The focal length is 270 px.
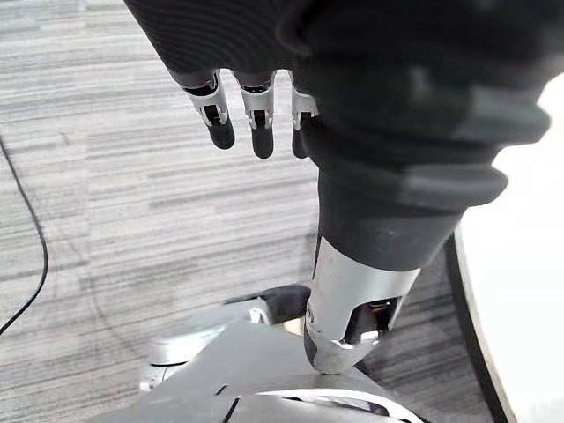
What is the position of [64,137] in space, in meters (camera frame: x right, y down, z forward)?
(-0.488, -0.177, 0.577)

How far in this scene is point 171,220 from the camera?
56.5cm

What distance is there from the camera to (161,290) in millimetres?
528

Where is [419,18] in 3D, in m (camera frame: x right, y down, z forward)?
(0.019, -0.029, 0.038)

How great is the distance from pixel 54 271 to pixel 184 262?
0.794 feet

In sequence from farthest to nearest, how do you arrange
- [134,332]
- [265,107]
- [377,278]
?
[134,332]
[265,107]
[377,278]

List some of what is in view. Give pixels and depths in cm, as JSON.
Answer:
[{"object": "grey plank floor", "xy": [107, 220], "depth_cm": 54.9}]

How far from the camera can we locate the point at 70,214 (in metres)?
0.542

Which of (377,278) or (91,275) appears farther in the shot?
(91,275)

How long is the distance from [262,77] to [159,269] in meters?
0.505

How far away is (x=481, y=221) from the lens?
0.751ft

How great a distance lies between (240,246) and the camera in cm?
56.7

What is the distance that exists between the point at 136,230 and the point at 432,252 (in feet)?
1.975

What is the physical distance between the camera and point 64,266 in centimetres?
51.8

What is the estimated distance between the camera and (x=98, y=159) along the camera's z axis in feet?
1.891

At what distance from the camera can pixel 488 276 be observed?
0.701 ft

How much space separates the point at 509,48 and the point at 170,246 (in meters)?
0.589

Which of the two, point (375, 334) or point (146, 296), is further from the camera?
point (146, 296)
